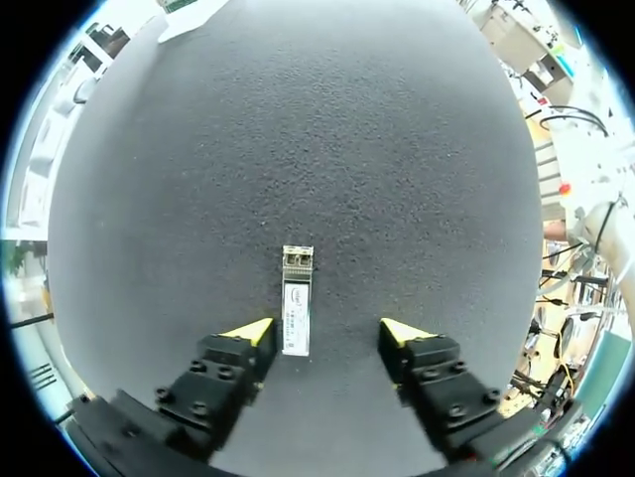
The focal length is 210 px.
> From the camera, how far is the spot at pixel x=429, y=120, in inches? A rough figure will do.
Around 4 in.
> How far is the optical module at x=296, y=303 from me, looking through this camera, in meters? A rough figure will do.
Around 0.10 m.
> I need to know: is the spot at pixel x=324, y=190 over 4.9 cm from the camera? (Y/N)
Y.
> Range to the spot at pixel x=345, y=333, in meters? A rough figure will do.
Around 0.10 m.
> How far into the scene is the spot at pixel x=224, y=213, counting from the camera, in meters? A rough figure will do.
Around 0.10 m.
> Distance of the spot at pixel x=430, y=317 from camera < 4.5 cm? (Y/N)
N.
